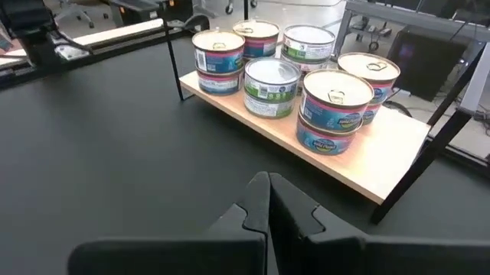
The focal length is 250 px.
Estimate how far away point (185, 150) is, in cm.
39.7
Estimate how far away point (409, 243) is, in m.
0.03
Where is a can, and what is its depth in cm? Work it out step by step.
Position in the image: (338, 92)
Edge pixels: (303, 94), (366, 106)
Span in pixels = √((366 − 303)² + (106 − 94)²) = 64 px
True span ≈ 7.4 cm
Depth = focal length × true span ÷ span in pixels = 250 × 7.4 ÷ 64 = 28.9 cm
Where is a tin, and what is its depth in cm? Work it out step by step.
Position in the image: (368, 66)
Edge pixels: (355, 52), (391, 93)
Span in pixels = √((391 − 355)² + (93 − 52)²) = 55 px
True span ≈ 8.4 cm
Depth = focal length × true span ÷ span in pixels = 250 × 8.4 ÷ 55 = 38.2 cm
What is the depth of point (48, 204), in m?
0.31
